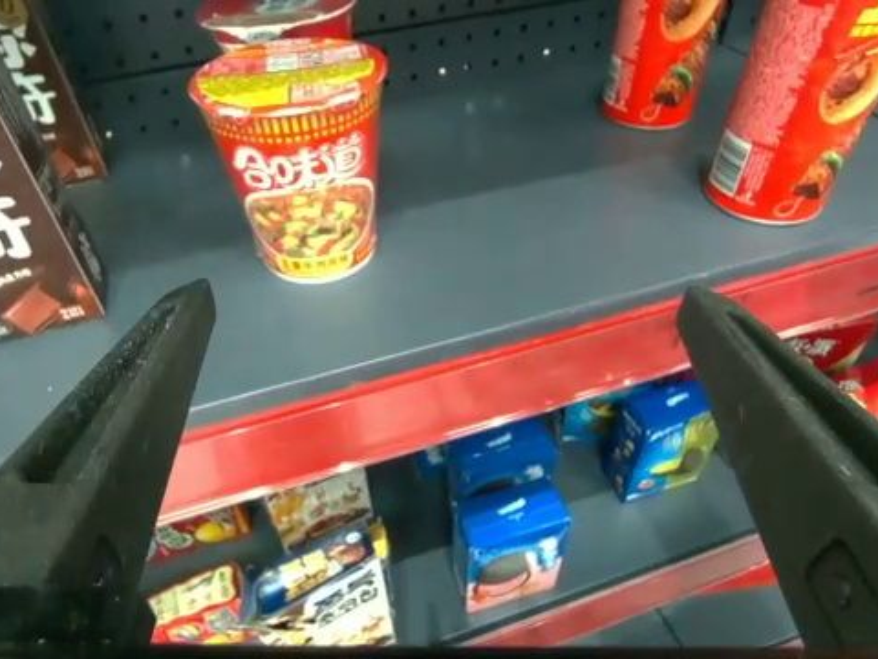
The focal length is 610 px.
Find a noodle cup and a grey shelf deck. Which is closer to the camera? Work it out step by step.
Noodle cup: at (286, 94), depth: about 26.6 cm
Grey shelf deck: at (551, 227), depth: about 36.9 cm
Depths: 26.6 < 36.9
Closer: noodle cup
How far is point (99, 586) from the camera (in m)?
0.077
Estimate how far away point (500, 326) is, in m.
0.307
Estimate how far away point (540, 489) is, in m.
0.564
